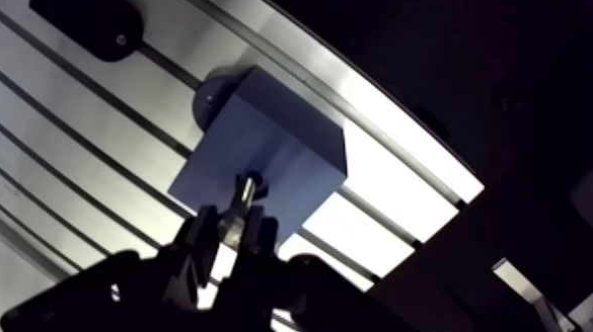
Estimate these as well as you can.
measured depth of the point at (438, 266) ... 152 centimetres
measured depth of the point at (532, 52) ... 105 centimetres
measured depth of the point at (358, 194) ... 29 centimetres
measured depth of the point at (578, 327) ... 171 centimetres
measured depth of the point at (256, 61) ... 25 centimetres
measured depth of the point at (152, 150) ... 29 centimetres
